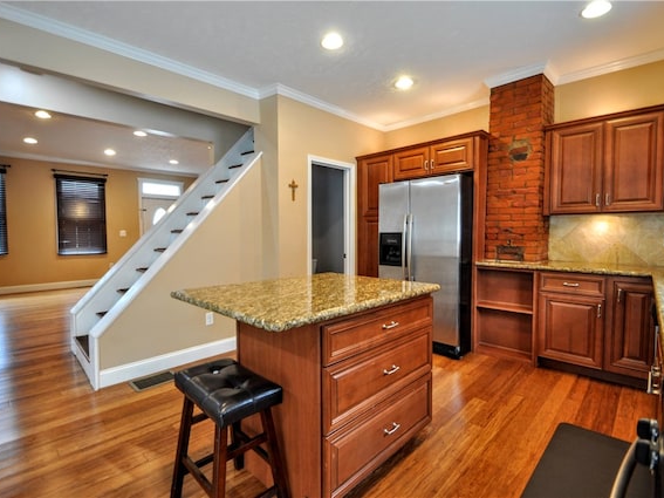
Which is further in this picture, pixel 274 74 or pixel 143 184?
pixel 143 184

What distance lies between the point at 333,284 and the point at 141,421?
1607 millimetres

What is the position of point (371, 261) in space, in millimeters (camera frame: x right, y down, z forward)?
(502, 165, 4533)

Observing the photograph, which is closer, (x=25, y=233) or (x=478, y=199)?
(x=478, y=199)

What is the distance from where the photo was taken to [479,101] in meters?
4.20

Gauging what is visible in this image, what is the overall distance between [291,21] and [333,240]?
319 centimetres

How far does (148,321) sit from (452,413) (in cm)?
258

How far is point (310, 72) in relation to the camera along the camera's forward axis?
11.0ft

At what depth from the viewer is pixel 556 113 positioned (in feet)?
11.9

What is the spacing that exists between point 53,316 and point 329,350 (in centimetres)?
542

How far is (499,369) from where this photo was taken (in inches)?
126

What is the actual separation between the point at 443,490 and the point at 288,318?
1.24 meters

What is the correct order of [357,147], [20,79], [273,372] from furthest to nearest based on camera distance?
[357,147] > [20,79] > [273,372]

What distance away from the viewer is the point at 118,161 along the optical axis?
23.5ft

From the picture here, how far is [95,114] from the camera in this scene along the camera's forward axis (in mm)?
3527

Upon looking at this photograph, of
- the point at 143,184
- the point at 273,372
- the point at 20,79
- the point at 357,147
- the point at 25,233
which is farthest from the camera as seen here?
the point at 143,184

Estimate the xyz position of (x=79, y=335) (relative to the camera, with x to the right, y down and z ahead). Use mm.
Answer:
(-2666, 912, 3618)

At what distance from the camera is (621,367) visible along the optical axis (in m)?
2.86

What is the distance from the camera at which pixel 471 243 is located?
3570mm

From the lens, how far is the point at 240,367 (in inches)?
67.0

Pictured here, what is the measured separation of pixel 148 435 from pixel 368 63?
3385mm

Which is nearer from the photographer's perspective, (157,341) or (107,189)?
(157,341)

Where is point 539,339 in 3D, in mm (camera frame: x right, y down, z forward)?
(1841, 804, 3214)
